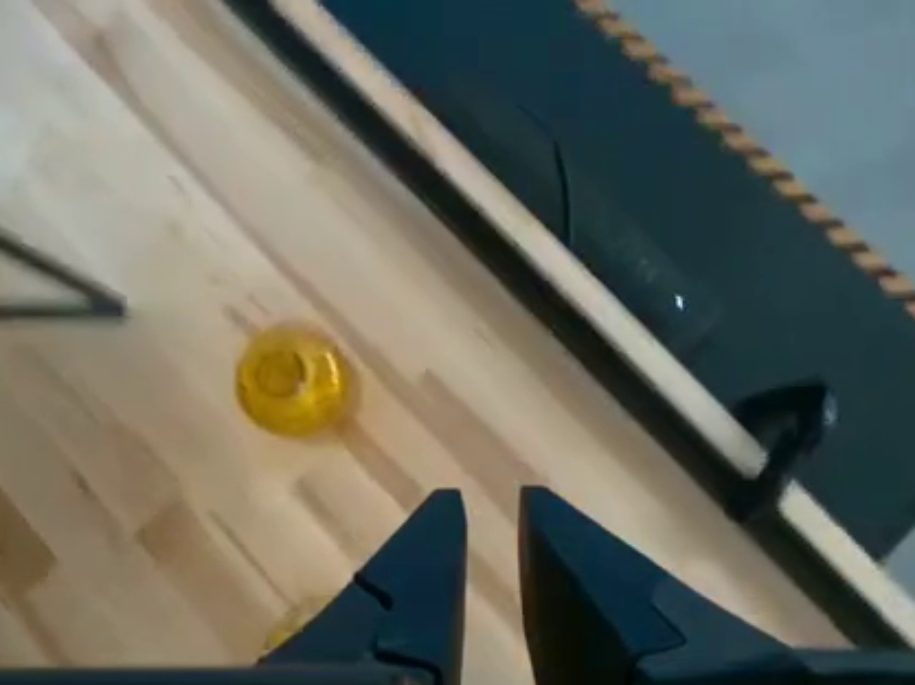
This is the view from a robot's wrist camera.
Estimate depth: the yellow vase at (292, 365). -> The yellow vase at (292, 365) lies at roughly 13.9 inches from the camera.
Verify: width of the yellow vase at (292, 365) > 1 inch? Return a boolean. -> true
